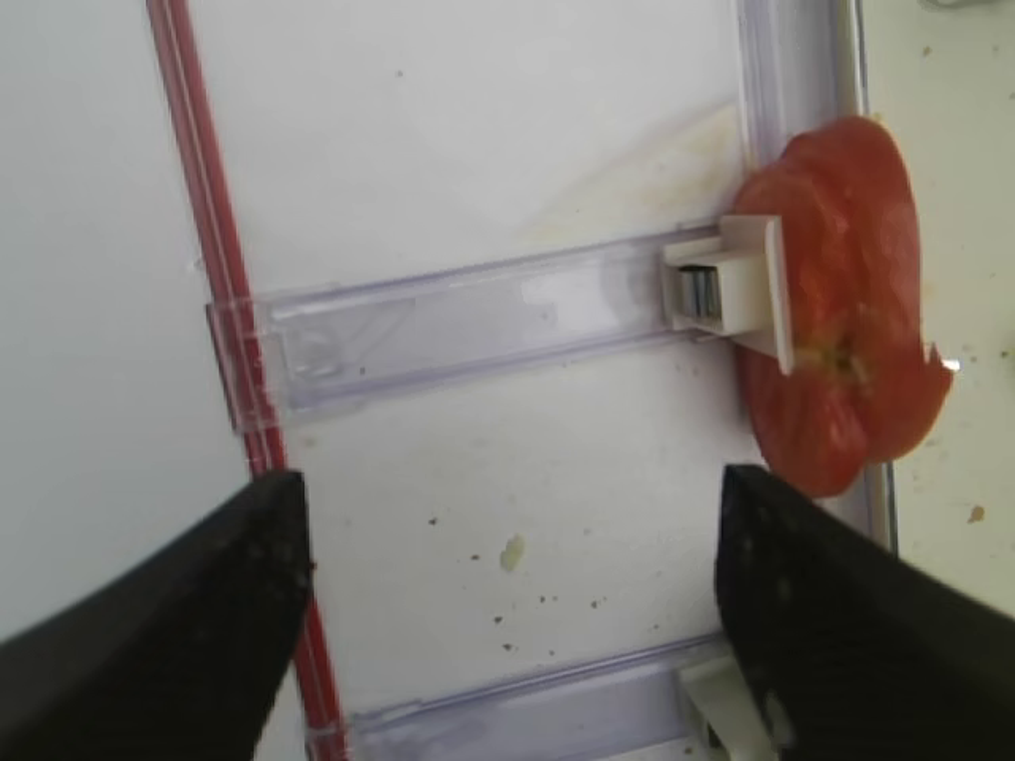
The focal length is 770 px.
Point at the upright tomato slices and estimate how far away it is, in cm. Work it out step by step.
Position in the image: (841, 309)
Opposite edges: (791, 138), (864, 466)
Span in pixels = √((864 − 791)² + (466 − 138)²) = 336 px
Actual span ≈ 8.8 cm
Depth = focal length × actual span ÷ span in pixels = 770 × 8.8 ÷ 336 = 20.2 cm
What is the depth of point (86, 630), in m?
0.07
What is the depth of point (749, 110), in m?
0.24
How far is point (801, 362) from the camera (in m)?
0.20
